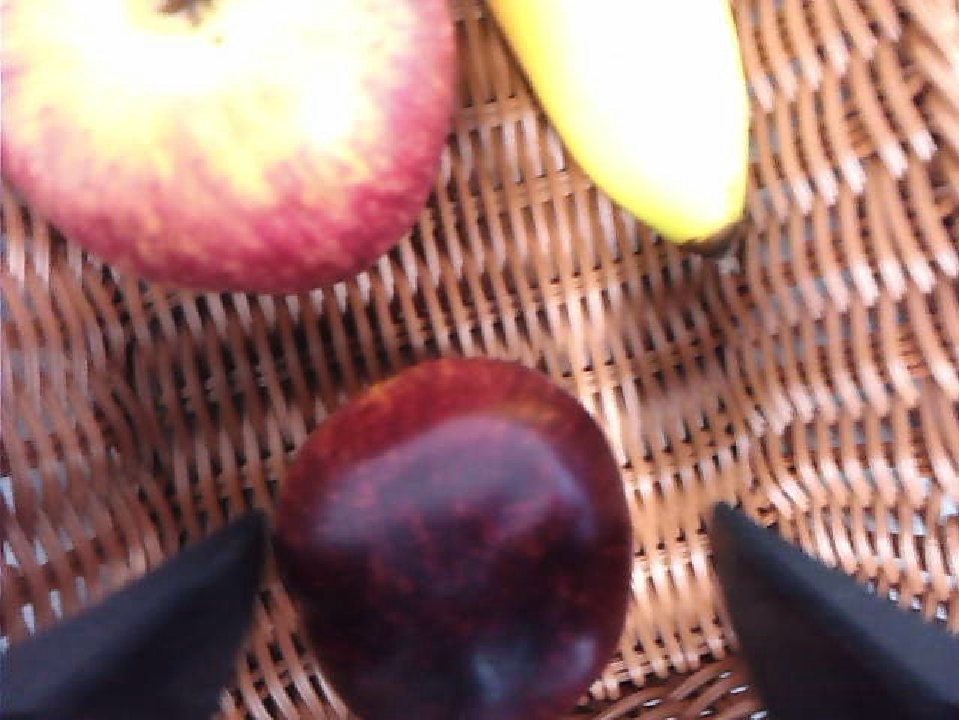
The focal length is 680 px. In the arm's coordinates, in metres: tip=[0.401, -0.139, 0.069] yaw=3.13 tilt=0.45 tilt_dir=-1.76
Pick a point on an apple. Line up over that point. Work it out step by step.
Apple: at (454, 546)
Spot straight below the gripper: (496, 524)
Gap right in the image ≈ -0.008 m
Gap up in the image ≈ 0.001 m
Image right, in the arm's axes = (cos(yaw), sin(yaw)) = (cos(3.13), sin(3.13)) = (-1.000, 0.012)
Image up, in the arm's axes = (-sin(yaw), cos(yaw)) = (-0.012, -1.000)
Move = gap right * image right + gap up * image up = -0.008 * (-1.000, 0.012) + 0.001 * (-0.012, -1.000) = (0.008, -0.001) m
New position = tip + move = (0.401, -0.139) + (0.008, -0.001) = (0.409, -0.140) m
Length of the move = sqrt(0.008^2 + (-0.001)^2) = 0.008 m
Lined up to begin with (within 0.02 m)? 0.008 < 0.02, so yes
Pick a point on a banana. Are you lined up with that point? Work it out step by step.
Banana: at (637, 81)
Spot straight below the gripper: (496, 524)
Gap right in the image ≈ 0.026 m
Gap up in the image ≈ 0.079 m
Image right, in the arm's axes = (cos(yaw), sin(yaw)) = (cos(3.13), sin(3.13)) = (-1.000, 0.012)
Image up, in the arm's axes = (-sin(yaw), cos(yaw)) = (-0.012, -1.000)
Move = gap right * image right + gap up * image up = 0.026 * (-1.000, 0.012) + 0.079 * (-0.012, -1.000) = (-0.027, -0.079) m
New position = tip + move = (0.401, -0.139) + (-0.027, -0.079) = (0.374, -0.218) m
Length of the move = sqrt((-0.027)^2 + (-0.079)^2) = 0.083 m
Lined up (within 0.02 m)? 0.083 >= 0.02, so no
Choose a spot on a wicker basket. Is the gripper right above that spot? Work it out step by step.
Wicker basket: at (781, 381)
Spot straight below the gripper: (496, 524)
Gap right in the image ≈ 0.067 m
Gap up in the image ≈ 0.027 m
Image right, in the arm's axes = (cos(yaw), sin(yaw)) = (cos(3.13), sin(3.13)) = (-1.000, 0.012)
Image up, in the arm's axes = (-sin(yaw), cos(yaw)) = (-0.012, -1.000)
Move = gap right * image right + gap up * image up = 0.067 * (-1.000, 0.012) + 0.027 * (-0.012, -1.000) = (-0.067, -0.026) m
New position = tip + move = (0.401, -0.139) + (-0.067, -0.026) = (0.334, -0.165) m
Length of the move = sqrt((-0.067)^2 + (-0.026)^2) = 0.072 m
Lined up (within 0.02 m)? 0.072 >= 0.02, so no
